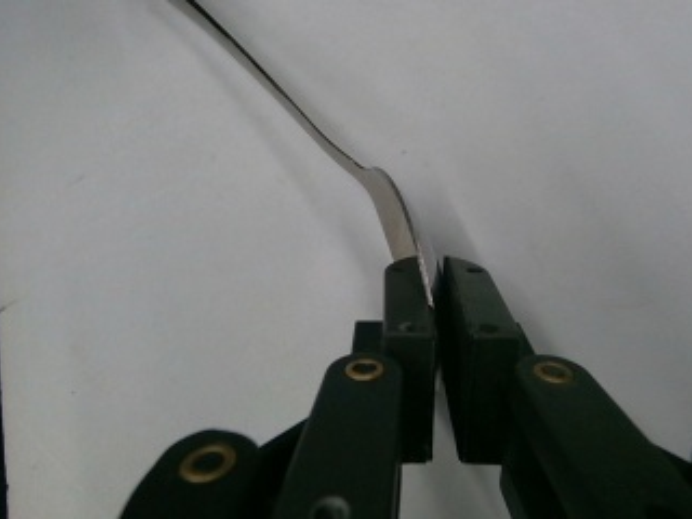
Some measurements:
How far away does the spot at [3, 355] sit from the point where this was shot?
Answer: I'd say 14.2 cm.
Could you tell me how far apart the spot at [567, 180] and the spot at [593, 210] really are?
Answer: Roughly 1.1 cm.
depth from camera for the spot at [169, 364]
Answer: 12.9 cm.
